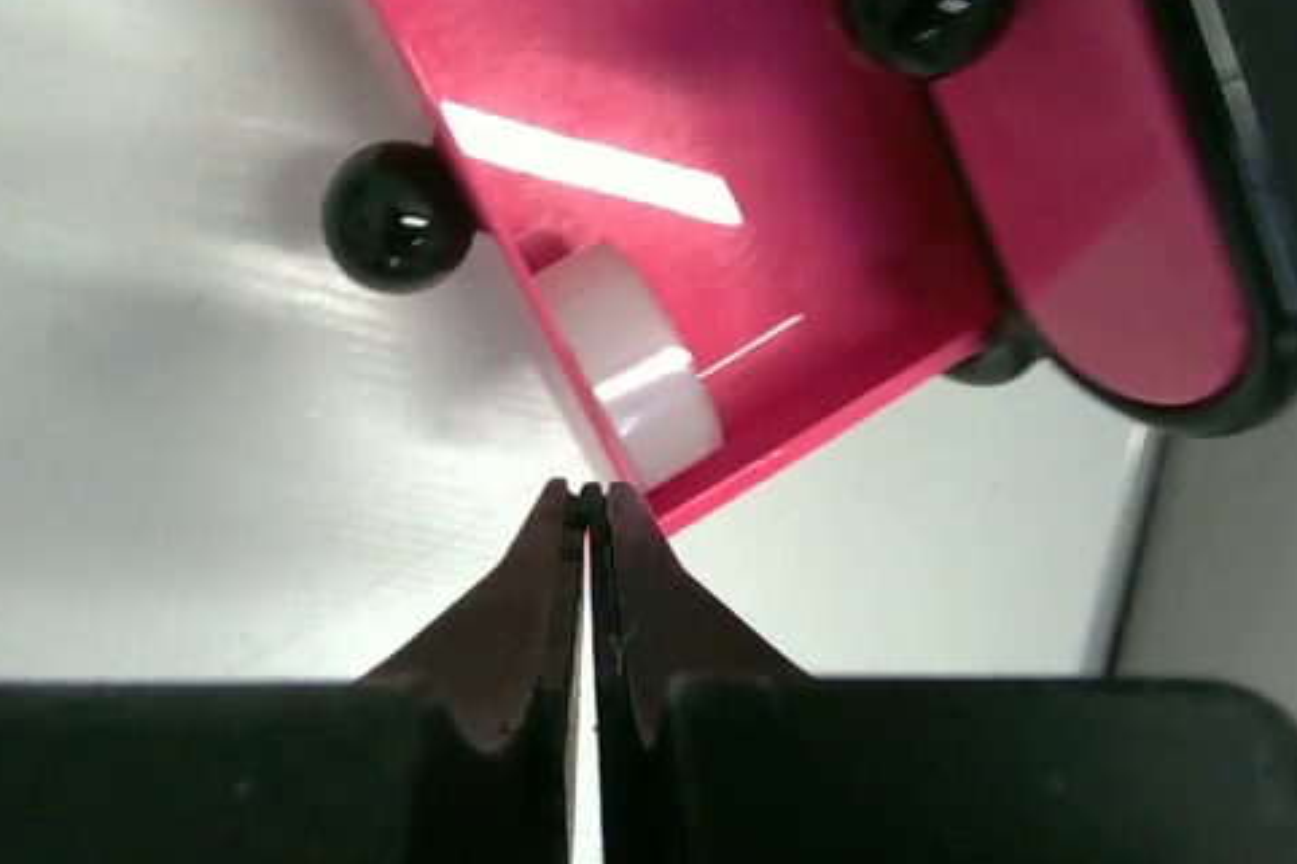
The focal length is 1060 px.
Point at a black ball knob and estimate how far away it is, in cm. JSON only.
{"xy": [399, 213], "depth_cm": 20.2}
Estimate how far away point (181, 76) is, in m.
0.267
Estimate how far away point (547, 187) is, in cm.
23.5
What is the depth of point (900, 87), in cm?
24.4
